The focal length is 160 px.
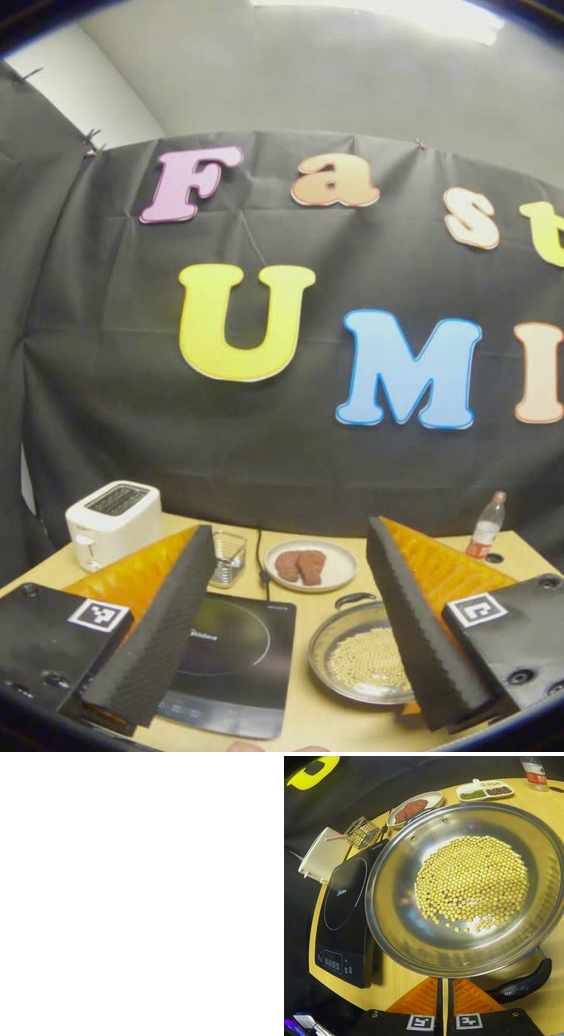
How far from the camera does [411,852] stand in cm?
24.9

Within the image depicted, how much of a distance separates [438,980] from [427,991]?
19mm

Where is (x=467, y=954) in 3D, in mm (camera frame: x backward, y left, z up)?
(-142, -45, -69)

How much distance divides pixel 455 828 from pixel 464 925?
0.174 meters

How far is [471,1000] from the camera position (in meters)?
0.077

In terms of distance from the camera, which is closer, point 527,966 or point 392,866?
point 527,966

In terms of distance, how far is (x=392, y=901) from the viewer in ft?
0.730

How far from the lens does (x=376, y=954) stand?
276 millimetres

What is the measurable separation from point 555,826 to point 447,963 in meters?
0.324

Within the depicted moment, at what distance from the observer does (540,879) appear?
131 mm

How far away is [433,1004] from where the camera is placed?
7.6 centimetres

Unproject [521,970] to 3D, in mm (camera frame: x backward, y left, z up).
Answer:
(-138, -118, -102)

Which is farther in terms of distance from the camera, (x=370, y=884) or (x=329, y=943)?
(x=329, y=943)

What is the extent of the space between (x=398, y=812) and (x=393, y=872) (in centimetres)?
36.8

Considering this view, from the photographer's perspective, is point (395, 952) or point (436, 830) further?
point (436, 830)

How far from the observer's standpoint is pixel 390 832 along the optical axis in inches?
17.23

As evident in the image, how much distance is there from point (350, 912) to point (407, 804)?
405mm

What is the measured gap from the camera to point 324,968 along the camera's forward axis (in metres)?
0.283

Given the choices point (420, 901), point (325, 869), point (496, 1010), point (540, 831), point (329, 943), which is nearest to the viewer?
point (496, 1010)

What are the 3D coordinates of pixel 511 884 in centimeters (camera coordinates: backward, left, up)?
(-16.2, -10.5, 1.9)

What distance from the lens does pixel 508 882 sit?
0.541 ft

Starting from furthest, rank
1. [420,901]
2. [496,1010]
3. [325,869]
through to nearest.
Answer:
[325,869] → [420,901] → [496,1010]

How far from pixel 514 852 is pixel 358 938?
29.3 cm
